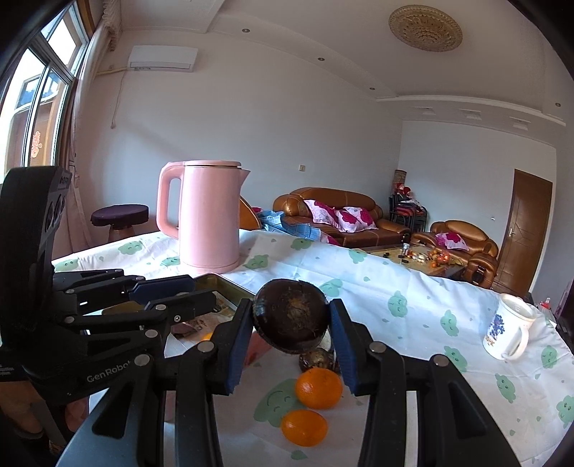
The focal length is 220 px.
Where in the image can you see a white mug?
(507,336)

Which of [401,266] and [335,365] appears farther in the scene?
[401,266]

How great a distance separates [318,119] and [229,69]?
1483mm

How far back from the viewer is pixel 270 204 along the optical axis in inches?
113.33

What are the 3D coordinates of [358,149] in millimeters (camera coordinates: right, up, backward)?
(1187, 1701, -3425)

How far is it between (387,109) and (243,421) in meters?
4.92

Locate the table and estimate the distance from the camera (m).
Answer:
(412, 298), 0.392 m

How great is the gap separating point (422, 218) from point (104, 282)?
4.47 m

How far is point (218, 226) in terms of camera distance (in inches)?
16.52

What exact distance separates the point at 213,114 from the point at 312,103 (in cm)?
145.7

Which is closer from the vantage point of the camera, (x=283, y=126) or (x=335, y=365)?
(x=335, y=365)

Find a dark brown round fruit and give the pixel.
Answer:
(291, 319)

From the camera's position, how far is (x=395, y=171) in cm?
415.8

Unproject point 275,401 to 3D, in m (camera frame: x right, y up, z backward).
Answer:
(-0.014, -0.157, -0.185)

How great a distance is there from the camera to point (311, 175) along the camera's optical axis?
308.1 cm

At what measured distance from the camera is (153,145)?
1.85 metres

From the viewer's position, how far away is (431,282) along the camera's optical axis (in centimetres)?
39.9

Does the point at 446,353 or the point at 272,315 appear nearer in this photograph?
the point at 272,315

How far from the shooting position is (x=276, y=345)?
0.340 ft

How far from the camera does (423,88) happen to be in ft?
7.78
